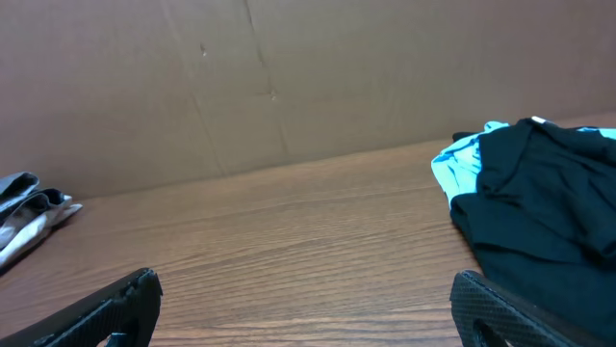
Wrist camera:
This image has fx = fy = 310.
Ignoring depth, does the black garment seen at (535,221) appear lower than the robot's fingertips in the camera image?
No.
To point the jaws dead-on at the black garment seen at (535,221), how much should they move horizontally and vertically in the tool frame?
Right by 231mm and down by 103mm.
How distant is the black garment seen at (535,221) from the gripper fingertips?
Approx. 319mm.
